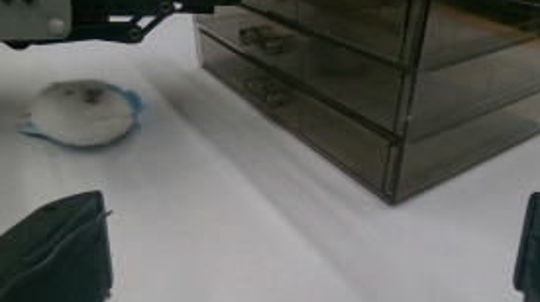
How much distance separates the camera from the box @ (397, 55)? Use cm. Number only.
17.5
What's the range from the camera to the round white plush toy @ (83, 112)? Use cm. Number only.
24.5
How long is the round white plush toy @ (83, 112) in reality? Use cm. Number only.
5.9
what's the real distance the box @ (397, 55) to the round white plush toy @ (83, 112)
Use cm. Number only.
17.6
